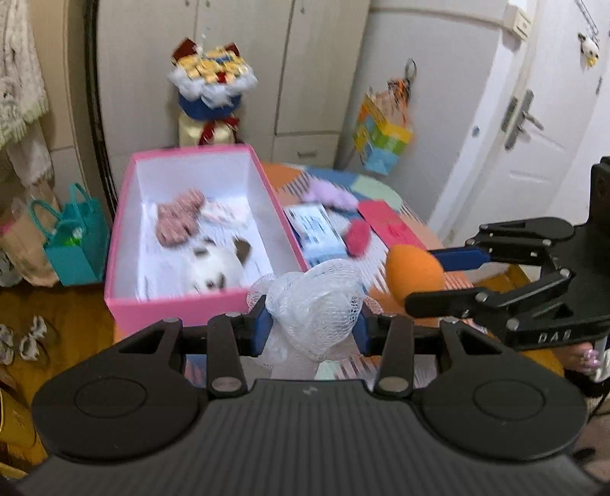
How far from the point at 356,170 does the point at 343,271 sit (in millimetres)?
1232

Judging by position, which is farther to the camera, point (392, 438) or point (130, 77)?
point (130, 77)

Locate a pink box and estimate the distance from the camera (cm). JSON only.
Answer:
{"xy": [183, 305], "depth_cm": 23.3}

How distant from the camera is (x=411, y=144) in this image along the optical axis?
3.023 ft

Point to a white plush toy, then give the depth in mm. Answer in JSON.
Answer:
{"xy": [217, 267], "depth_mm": 315}

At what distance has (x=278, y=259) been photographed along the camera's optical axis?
0.37 meters

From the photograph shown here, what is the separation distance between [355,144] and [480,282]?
3.478ft

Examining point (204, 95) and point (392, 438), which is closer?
point (392, 438)

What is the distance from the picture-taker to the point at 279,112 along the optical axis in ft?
3.63

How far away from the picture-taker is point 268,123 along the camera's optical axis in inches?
44.11

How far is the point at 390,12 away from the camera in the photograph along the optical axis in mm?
864

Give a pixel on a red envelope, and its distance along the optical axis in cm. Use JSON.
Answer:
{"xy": [393, 227], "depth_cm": 54.5}

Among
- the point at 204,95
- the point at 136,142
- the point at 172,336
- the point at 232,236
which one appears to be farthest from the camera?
the point at 136,142

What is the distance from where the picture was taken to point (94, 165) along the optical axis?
3.308 ft

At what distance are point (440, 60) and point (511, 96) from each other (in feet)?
0.85

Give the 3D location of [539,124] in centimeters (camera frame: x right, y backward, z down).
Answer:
(74.7, -63.8, -35.9)

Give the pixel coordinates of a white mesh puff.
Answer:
(317, 301)

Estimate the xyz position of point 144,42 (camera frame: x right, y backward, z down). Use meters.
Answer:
(-0.544, -0.667, -0.642)

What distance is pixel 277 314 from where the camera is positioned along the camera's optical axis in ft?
0.42

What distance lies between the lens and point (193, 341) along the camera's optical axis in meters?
0.09

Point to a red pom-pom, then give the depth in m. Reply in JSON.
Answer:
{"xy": [358, 237], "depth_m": 0.444}

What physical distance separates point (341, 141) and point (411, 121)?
0.51 meters

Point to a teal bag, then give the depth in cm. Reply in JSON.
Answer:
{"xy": [76, 237], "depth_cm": 77.8}
